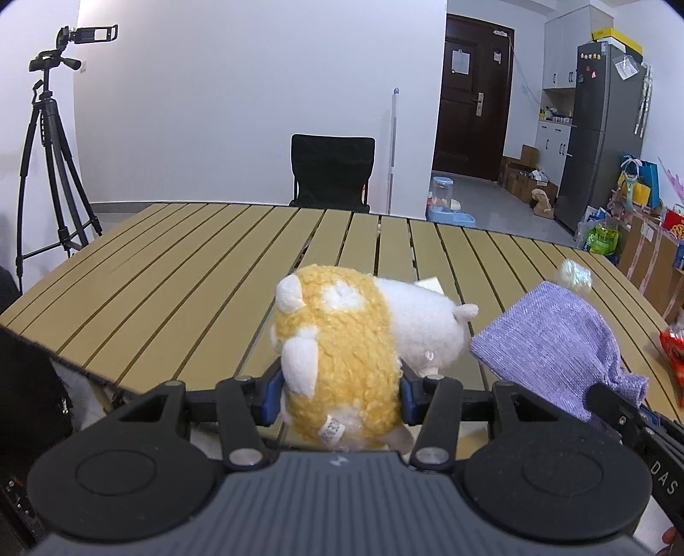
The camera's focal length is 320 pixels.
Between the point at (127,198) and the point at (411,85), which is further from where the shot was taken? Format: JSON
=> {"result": "point at (127,198)"}
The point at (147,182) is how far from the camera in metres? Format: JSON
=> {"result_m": 1.95}
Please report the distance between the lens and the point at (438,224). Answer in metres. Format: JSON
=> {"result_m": 0.66}
